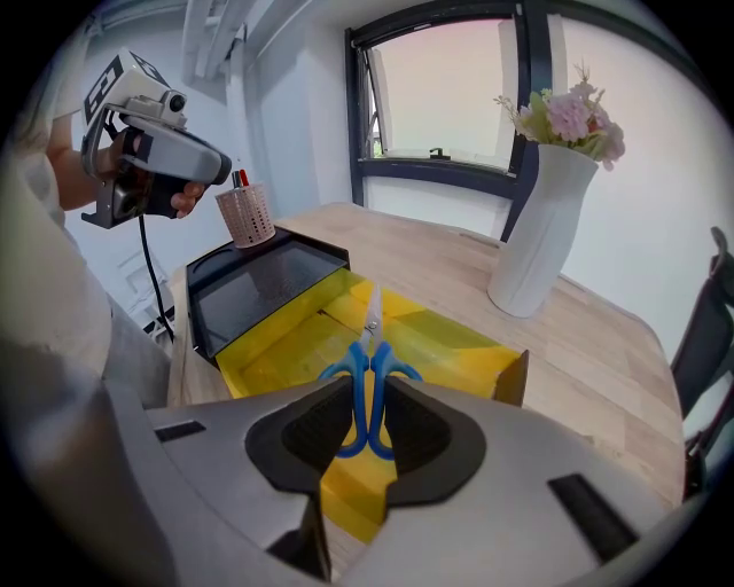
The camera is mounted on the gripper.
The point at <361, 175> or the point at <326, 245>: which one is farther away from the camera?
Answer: the point at <361, 175>
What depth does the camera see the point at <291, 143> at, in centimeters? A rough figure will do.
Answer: approx. 68 centimeters
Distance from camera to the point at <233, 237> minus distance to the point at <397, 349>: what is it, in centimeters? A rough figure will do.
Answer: approx. 6 centimeters
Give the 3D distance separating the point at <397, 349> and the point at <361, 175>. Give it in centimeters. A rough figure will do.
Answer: approx. 115 centimeters
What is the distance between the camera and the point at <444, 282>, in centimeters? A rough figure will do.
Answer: approx. 30 centimeters
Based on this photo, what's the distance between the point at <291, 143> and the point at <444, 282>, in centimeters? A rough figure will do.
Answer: approx. 100 centimeters
